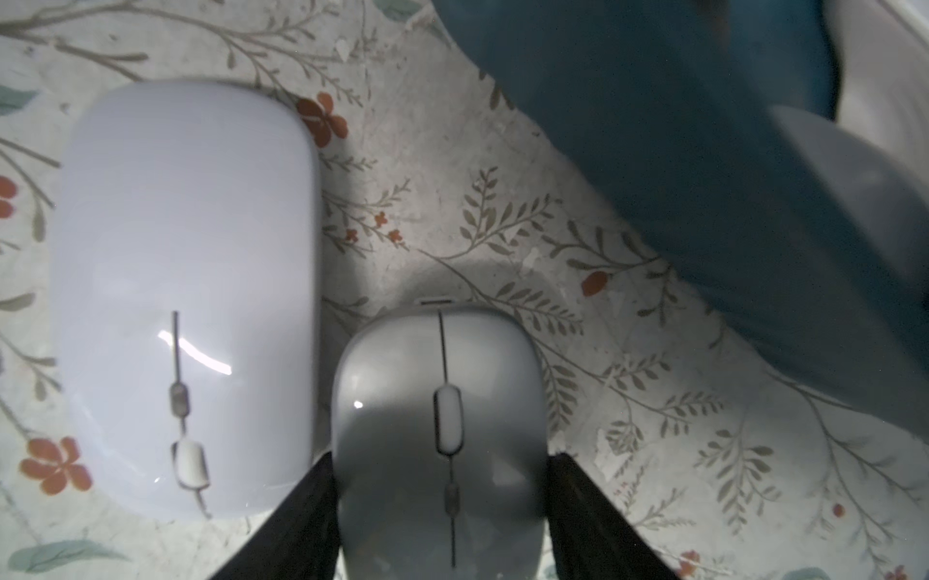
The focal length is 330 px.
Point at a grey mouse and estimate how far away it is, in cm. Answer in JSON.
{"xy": [440, 450], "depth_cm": 8.0}
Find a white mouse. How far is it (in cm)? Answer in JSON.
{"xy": [185, 224], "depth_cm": 7.9}
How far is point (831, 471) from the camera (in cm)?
14.4
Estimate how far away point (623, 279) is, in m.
0.115
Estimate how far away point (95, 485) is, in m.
0.100
